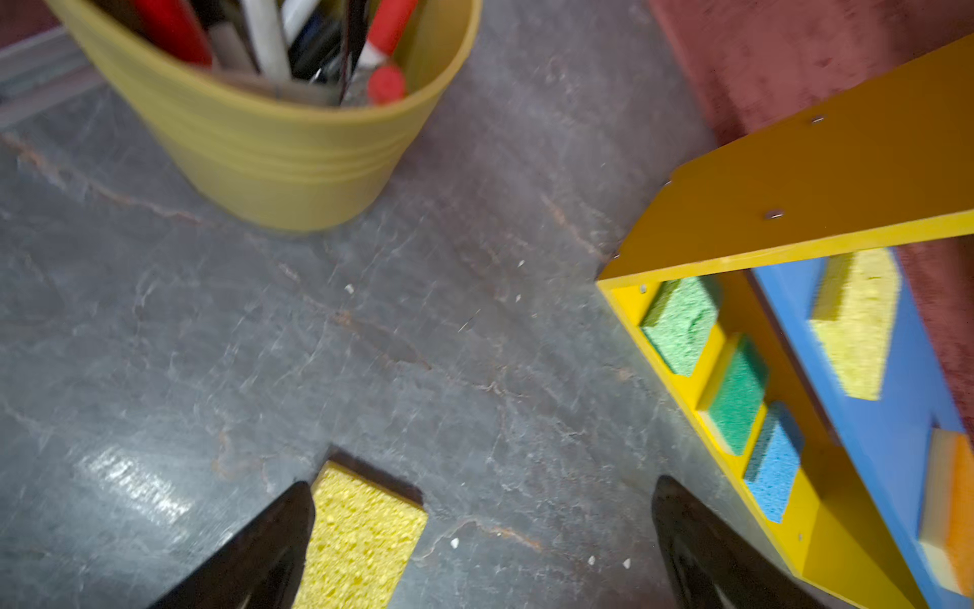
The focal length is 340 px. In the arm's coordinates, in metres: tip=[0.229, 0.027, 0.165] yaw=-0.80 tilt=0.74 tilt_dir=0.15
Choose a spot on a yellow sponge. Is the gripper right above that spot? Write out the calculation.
Yellow sponge: pixel (370, 525)
Where the gripper would land: (370, 408)
Gap right in the picture ≈ 0.000 m
Gap up in the picture ≈ -0.065 m
Picture right, in the arm's axes = (cos(yaw), sin(yaw)) = (cos(-0.80), sin(-0.80)) = (0.697, -0.717)
Picture up, in the arm's axes = (-sin(yaw), cos(yaw)) = (0.717, 0.697)
Move = gap right × picture right + gap up × picture up = 0.000 × (0.697, -0.717) + (-0.065) × (0.717, 0.697) = (-0.047, -0.045) m
Target = tip + move = (0.229, 0.027) + (-0.047, -0.045) = (0.182, -0.018) m
Distance to move = √((-0.047)² + (-0.045)²) = 0.065 m
Lined up (within 0.02 m)? 0.065 ≥ 0.02, so no
